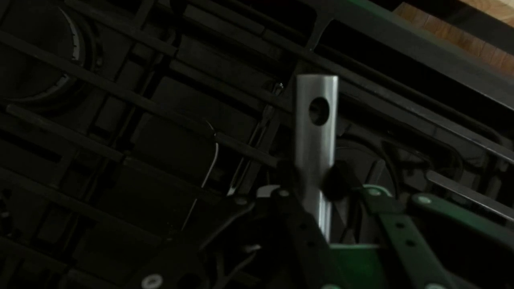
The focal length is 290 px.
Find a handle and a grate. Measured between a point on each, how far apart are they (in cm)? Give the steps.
Handle: at (317, 132), depth ≈ 16.2 cm
Grate: at (96, 82), depth ≈ 25.2 cm
Offset in the image plane ≈ 17.7 cm
Depth offset = 25.2 - 16.2 = 9.0 cm
Total distance = √(offset in the image plane² + depth offset²) = √(17.7² + 9.0²) = 19.9 cm
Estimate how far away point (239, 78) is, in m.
0.31
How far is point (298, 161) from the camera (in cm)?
16.5
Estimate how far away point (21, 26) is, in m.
0.29
